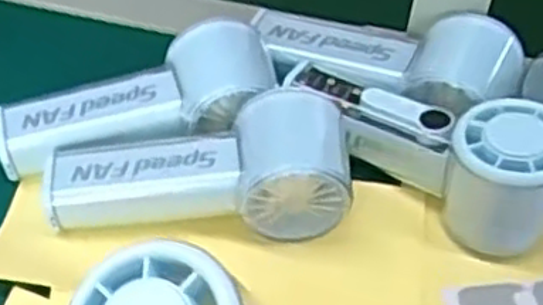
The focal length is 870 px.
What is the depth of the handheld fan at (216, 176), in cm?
44.1
